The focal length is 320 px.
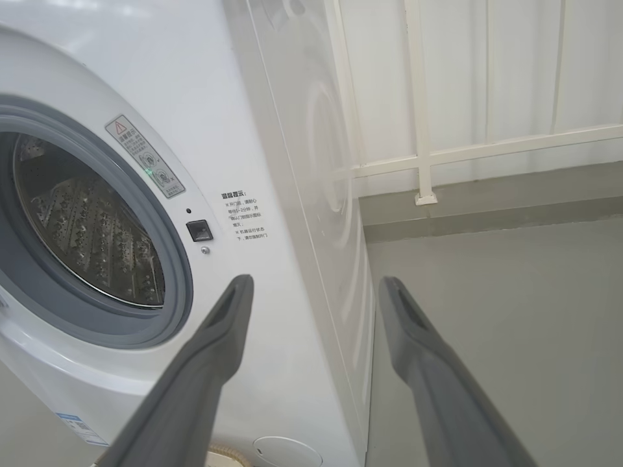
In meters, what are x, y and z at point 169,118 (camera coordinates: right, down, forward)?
(-0.111, -0.089, 0.251)

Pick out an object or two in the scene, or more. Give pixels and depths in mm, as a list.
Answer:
- white railing (424, 156): 1132 mm

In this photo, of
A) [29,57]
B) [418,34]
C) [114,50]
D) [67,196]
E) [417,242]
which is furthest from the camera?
[417,242]

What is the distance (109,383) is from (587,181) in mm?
1385

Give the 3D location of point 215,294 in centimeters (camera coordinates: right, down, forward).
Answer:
(-11.1, 6.9, 35.7)

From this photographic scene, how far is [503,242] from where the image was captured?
0.978 m

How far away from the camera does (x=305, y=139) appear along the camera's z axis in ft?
1.175

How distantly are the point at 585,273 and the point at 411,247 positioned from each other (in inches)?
18.03

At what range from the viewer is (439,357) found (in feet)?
0.233

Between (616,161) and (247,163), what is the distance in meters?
1.410

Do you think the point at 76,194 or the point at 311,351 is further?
the point at 76,194

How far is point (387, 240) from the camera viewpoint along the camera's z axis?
1.155 m

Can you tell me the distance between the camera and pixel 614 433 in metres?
0.453

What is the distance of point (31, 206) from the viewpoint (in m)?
0.488

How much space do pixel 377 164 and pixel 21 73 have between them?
104.8 cm

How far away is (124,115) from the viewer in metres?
0.277

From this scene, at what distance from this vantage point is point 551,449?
0.458 meters

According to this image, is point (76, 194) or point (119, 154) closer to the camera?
point (119, 154)
